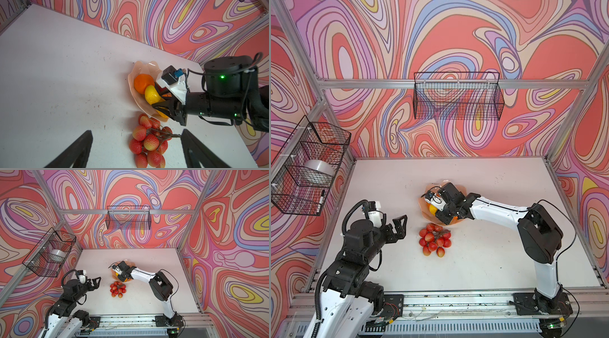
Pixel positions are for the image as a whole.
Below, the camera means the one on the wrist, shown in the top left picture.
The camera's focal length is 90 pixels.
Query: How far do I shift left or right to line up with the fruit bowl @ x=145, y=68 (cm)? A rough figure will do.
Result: For the fruit bowl @ x=145, y=68: 5 centimetres to the right.
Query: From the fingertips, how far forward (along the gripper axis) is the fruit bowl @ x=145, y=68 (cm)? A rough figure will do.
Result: 35 centimetres forward.
